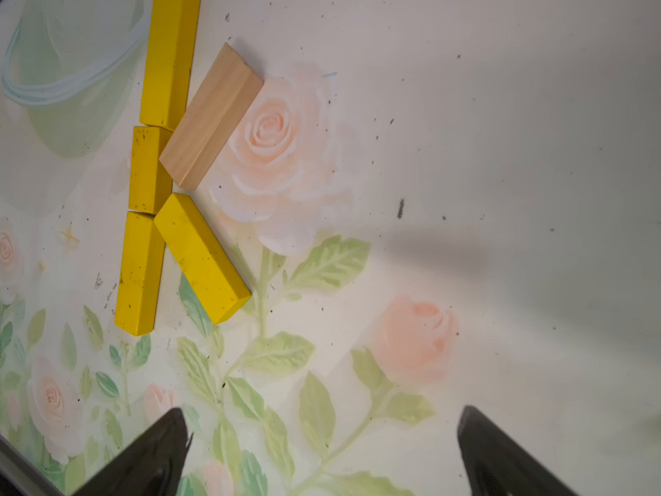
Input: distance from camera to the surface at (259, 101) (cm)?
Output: Around 19.1 cm
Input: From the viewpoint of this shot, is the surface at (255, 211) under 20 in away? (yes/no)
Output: Yes
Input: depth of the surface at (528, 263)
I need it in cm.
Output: Around 13.7 cm
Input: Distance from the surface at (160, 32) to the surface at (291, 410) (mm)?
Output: Around 270 mm
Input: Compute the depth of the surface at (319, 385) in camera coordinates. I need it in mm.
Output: Around 179 mm
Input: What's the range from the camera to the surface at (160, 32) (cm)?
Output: Around 20.4 cm
